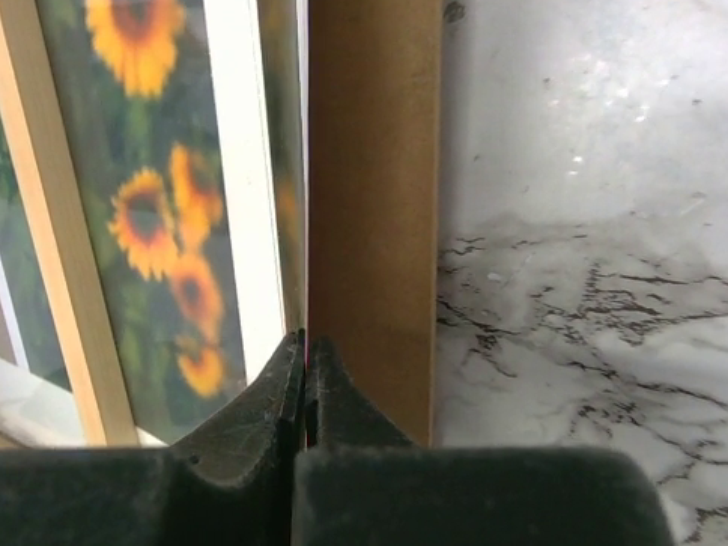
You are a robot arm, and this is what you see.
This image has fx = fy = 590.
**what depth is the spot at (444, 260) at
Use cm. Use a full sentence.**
Seen from the camera, the spot at (444, 260) lies at a depth of 16.5 centimetres.

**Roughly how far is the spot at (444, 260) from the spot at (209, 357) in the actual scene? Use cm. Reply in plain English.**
Straight-line distance, the spot at (444, 260) to the spot at (209, 357): 10.0 centimetres.

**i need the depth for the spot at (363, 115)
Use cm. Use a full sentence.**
The camera is separated from the spot at (363, 115) by 15.4 centimetres.

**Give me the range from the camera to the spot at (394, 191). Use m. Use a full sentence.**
The spot at (394, 191) is at a depth of 0.157 metres.

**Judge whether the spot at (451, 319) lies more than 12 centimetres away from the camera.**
yes

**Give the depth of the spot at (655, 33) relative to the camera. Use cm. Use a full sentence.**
The spot at (655, 33) has a depth from the camera of 12.6 centimetres.

